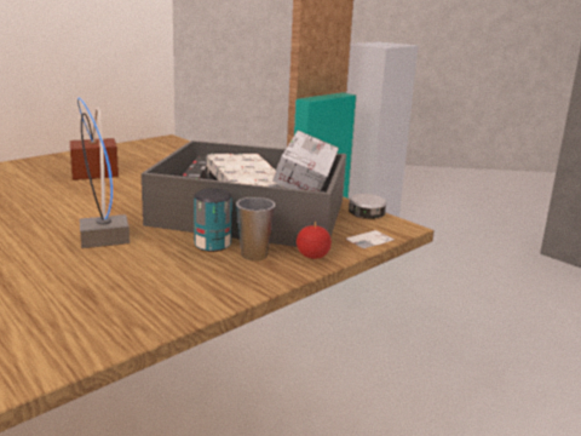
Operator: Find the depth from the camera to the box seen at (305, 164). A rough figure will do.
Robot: About 118 cm
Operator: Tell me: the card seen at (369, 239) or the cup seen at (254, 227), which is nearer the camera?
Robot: The cup
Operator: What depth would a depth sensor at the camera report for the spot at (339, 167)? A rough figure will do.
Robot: About 125 cm
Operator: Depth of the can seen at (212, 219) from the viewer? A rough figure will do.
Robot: About 106 cm
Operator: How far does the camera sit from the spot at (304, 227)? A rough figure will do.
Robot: About 112 cm
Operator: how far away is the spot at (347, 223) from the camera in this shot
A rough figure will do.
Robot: About 127 cm
